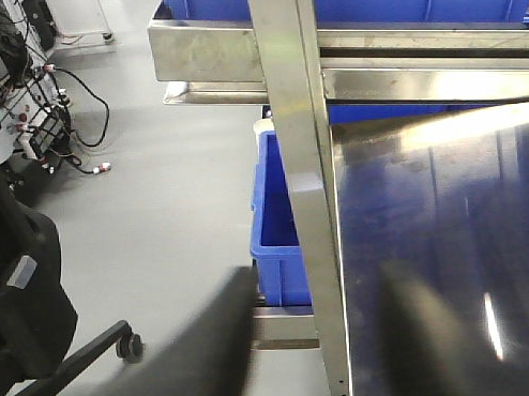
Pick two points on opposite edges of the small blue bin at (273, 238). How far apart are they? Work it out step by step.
True size ≈ 27.8 cm
Endpoints: (257, 165), (288, 305)
Apparent size = sqrt((288 - 257)^2 + (305 - 165)^2) = 143 px
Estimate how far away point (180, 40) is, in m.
0.608
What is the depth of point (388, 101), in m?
0.621
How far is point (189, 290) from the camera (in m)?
1.509
